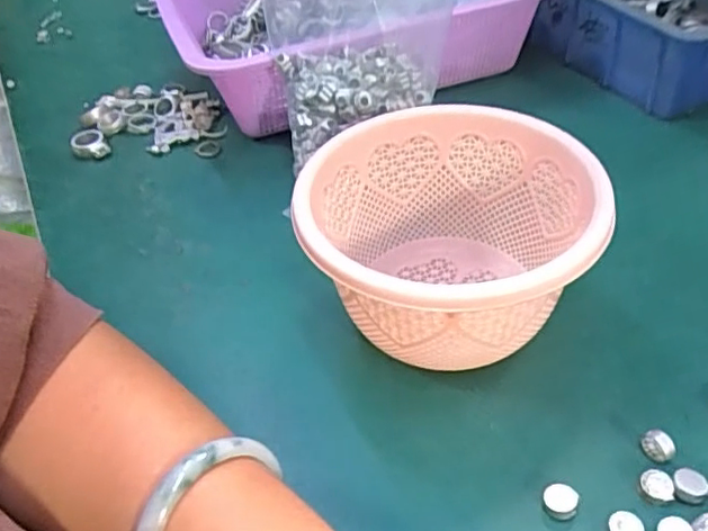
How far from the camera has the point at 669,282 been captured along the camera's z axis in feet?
1.248

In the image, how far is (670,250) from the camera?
40.0 centimetres

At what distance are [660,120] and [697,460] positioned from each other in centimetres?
29.1

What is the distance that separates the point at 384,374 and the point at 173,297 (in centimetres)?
14.3

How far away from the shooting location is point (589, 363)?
0.341m

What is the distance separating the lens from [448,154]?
14.98 inches

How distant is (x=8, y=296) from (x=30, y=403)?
0.141 feet

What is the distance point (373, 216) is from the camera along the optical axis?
389 mm

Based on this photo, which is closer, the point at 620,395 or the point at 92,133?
the point at 620,395

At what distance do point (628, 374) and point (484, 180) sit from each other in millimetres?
133

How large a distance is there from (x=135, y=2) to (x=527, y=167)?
1.778 ft

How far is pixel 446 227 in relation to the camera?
40.5 centimetres

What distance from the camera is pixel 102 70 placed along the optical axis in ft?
2.078

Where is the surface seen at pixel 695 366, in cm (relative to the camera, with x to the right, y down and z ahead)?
(17.5, 5.2, 33.6)

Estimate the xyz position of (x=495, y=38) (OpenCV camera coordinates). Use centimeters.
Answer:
(11.4, -18.3, 52.8)

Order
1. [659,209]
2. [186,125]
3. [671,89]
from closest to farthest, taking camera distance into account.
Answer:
[659,209] → [671,89] → [186,125]

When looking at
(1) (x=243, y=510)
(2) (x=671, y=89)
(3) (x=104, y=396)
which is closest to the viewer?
(1) (x=243, y=510)

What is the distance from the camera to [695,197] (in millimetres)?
430

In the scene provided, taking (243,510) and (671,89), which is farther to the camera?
(671,89)

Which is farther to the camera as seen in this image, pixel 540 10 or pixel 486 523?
pixel 540 10

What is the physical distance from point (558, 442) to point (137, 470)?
189mm

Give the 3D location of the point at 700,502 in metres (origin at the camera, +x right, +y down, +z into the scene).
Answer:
(0.147, 0.100, 0.278)

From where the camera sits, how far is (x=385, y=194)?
388 millimetres
